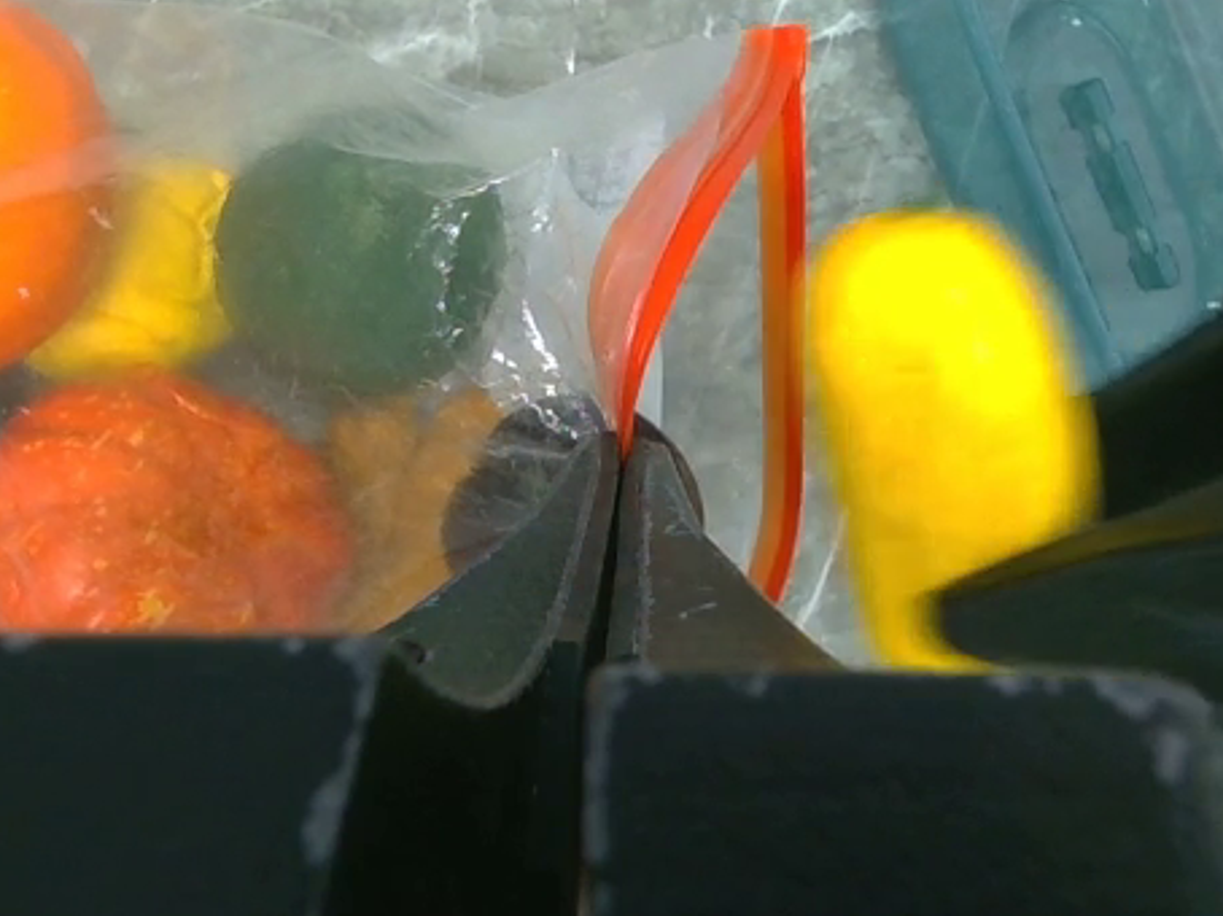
* **depth to the green avocado located at [362, 262]:** 10.4in.
* **the yellow lemon located at [152, 316] observed depth:** 9.4in.
* **the green avocado located at [362, 262] aperture needed:** 2.7in.
